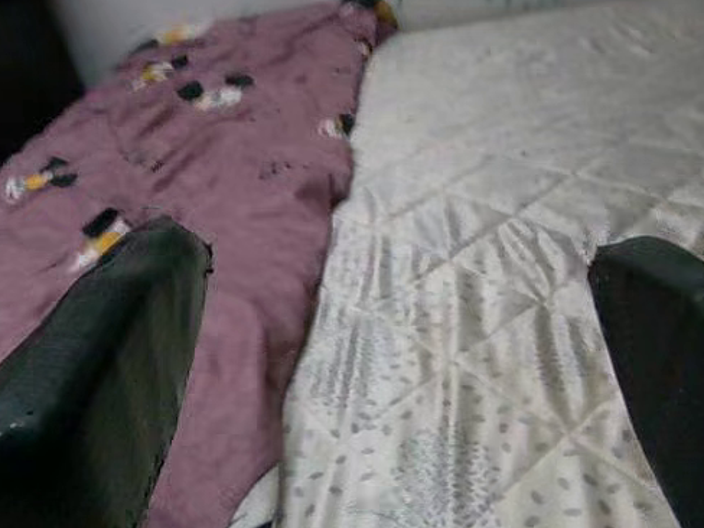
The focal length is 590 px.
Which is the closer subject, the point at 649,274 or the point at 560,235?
the point at 649,274

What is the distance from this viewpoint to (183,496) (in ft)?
1.164

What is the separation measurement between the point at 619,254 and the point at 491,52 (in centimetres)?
99.3

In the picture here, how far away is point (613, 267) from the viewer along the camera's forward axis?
0.096 m

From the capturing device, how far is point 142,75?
1.160 meters

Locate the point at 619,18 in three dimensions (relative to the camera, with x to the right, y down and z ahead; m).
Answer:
(0.476, -0.438, 1.022)

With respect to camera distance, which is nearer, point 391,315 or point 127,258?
point 127,258

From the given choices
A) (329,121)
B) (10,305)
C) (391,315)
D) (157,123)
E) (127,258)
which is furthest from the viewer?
(157,123)

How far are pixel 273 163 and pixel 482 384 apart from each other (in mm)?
419

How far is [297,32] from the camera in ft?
3.821

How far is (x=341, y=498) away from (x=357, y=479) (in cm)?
1.5

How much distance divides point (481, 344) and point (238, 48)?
3.024 ft

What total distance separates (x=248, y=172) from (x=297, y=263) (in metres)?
0.230

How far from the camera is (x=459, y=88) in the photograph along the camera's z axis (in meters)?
0.888

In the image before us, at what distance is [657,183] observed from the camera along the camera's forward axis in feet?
1.881

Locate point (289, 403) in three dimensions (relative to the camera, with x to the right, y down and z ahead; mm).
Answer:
(-45, 100, 435)

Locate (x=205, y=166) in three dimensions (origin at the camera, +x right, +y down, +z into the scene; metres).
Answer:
(-0.195, -0.131, 0.783)

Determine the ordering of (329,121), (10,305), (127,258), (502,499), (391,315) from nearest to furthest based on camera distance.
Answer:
1. (127,258)
2. (502,499)
3. (391,315)
4. (10,305)
5. (329,121)

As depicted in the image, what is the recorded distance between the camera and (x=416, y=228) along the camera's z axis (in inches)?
23.33

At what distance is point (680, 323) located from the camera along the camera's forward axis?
0.253 ft

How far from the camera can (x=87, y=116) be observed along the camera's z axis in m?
1.051

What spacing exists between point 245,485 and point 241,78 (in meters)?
0.838

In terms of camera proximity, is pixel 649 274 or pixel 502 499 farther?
pixel 502 499
